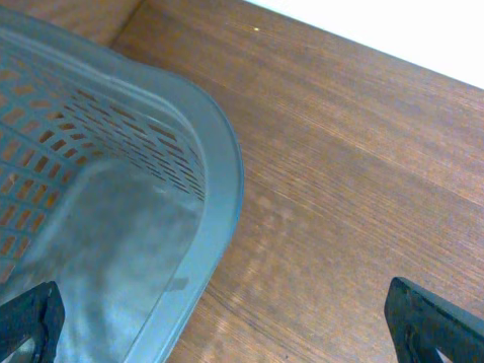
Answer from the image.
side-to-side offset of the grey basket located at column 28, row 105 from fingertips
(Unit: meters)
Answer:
Left: 0.212m.
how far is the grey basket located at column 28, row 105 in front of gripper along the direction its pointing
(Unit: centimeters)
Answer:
27.5cm.
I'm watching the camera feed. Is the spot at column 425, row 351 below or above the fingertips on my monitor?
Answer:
Below.
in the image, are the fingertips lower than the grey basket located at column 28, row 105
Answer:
Yes.
